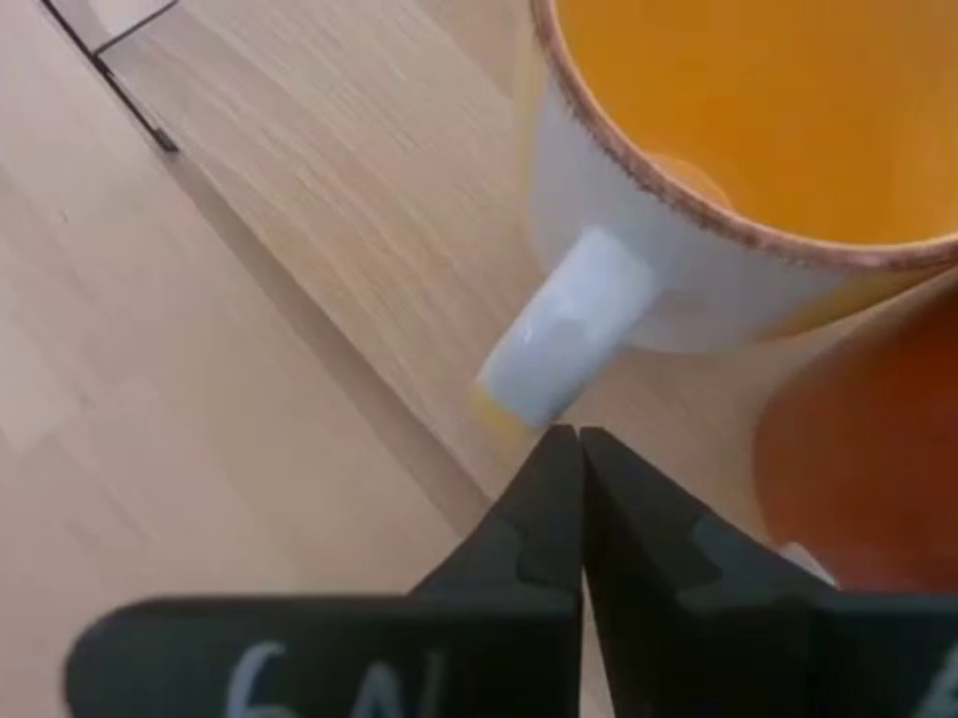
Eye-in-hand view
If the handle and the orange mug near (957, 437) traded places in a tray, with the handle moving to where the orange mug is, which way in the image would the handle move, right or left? Right
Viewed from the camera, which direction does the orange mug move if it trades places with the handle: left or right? Left
